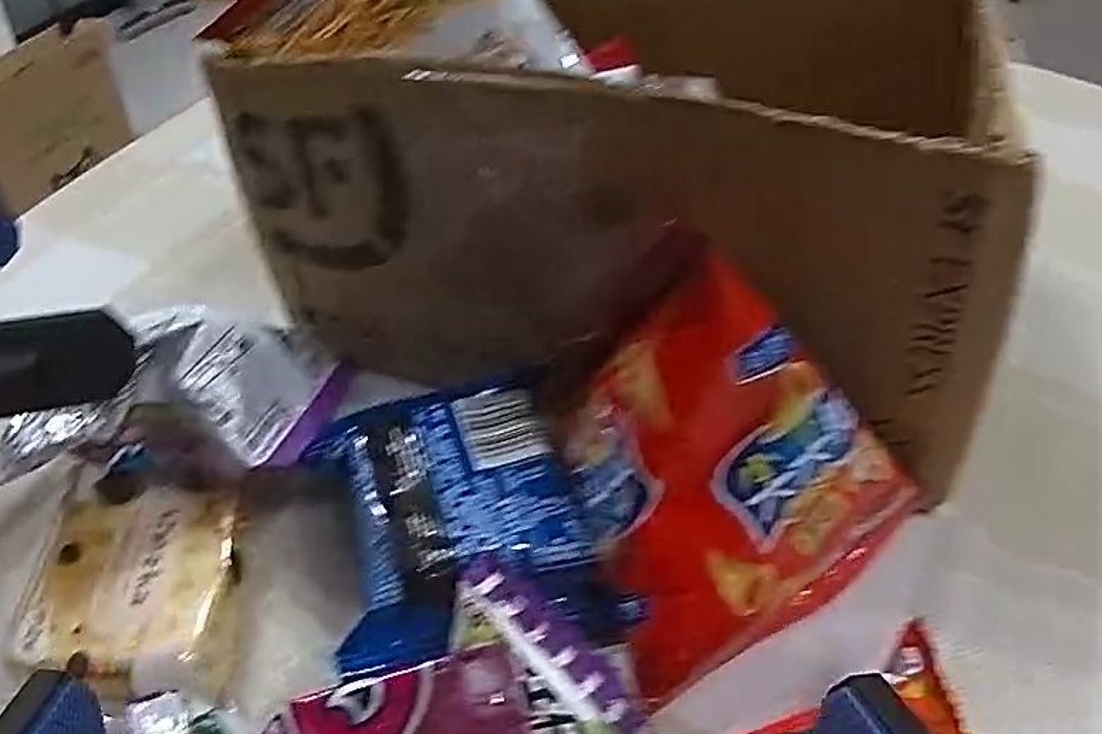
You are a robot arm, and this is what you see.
Query: If this photo were printed on thin paper and viewed from the printed side, on which side would the red crisp bag @ 739,486 be: right or left?
Result: right
Query: Would the red crisp bag @ 739,486 get closer to the centre if the camera's view shifted left?
Result: no
